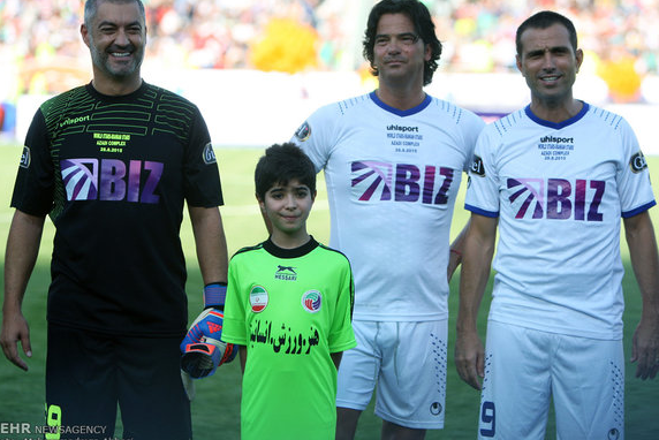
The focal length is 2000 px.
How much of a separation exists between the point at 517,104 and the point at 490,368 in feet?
113

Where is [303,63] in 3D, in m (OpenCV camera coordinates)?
(-0.66, -3.99, 51.18)

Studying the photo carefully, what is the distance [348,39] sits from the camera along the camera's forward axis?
5696 centimetres

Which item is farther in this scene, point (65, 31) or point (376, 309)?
point (65, 31)

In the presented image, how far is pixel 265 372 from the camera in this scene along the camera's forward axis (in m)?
7.31

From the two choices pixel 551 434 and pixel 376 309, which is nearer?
pixel 376 309

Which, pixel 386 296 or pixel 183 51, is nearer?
pixel 386 296

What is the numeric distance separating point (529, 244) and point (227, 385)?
21.2ft

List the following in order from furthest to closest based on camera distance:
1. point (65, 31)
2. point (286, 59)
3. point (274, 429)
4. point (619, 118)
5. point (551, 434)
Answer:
point (65, 31) > point (286, 59) > point (551, 434) > point (619, 118) > point (274, 429)

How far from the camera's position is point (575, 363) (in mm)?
8280

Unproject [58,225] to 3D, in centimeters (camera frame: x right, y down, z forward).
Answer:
(-110, 2, 808)

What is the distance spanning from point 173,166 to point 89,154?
0.34 meters

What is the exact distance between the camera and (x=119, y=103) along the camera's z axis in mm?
8040

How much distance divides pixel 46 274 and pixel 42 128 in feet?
45.6

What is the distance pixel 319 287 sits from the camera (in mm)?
7407

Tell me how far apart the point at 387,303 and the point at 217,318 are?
1.60 m

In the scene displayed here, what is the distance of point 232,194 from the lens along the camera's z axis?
33472mm

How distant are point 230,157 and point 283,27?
1247 cm

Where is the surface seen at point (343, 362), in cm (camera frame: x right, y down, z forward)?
(7, 65, 919)

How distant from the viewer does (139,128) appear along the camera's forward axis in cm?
795

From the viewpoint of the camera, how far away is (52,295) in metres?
8.17

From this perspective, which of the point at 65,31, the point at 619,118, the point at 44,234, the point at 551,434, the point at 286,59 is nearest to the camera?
the point at 619,118

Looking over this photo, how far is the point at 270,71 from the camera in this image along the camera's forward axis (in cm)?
4856
